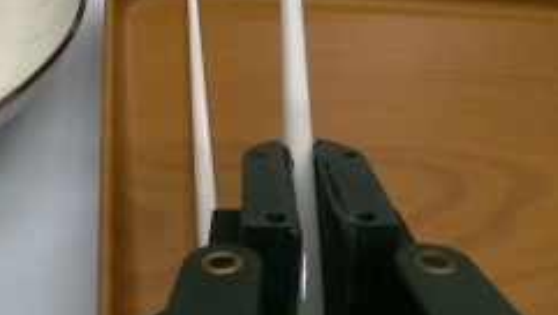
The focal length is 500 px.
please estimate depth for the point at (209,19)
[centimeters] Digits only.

21.6

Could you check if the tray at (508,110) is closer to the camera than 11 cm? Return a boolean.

false

